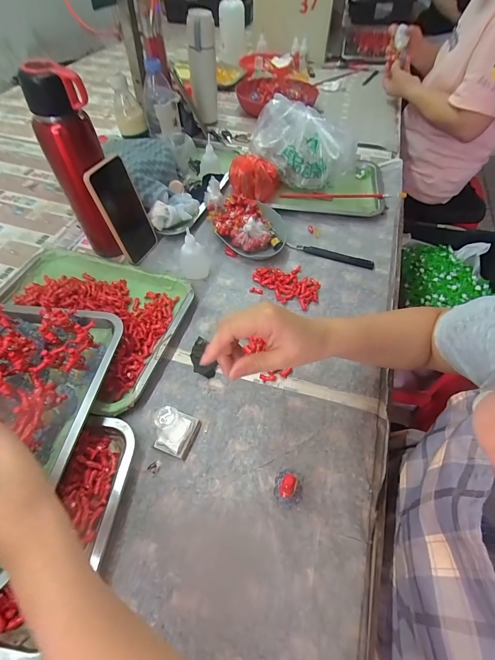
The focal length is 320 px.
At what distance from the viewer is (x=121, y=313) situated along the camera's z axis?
0.482m

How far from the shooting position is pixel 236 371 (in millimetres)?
271

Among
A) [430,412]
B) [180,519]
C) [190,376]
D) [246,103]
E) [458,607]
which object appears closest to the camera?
[458,607]

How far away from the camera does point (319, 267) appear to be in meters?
0.555

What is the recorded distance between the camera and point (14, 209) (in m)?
0.649

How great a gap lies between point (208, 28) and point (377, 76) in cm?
62.8

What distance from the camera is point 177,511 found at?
0.343m

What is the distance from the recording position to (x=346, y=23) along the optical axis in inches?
51.32

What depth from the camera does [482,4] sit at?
80.2 centimetres

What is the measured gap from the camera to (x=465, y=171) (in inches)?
37.86

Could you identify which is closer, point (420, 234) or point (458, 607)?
point (458, 607)

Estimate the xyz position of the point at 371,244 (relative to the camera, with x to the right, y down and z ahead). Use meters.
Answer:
(0.229, -0.158, 0.583)

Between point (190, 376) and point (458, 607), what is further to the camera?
point (190, 376)

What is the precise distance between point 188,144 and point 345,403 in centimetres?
59.6

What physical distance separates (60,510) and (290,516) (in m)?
0.224

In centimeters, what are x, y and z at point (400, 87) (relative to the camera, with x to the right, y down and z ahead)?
(42.2, -67.0, 87.4)

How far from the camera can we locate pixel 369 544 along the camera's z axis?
0.326 m

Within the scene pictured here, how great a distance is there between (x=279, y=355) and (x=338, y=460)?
17.4cm

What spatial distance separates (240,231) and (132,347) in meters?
0.279

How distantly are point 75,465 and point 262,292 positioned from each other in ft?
1.146

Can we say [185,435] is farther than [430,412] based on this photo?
No

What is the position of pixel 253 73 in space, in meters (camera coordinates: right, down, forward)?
(0.020, -0.889, 1.093)

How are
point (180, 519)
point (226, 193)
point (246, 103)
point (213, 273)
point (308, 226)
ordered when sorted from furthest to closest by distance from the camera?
point (246, 103) → point (226, 193) → point (308, 226) → point (213, 273) → point (180, 519)
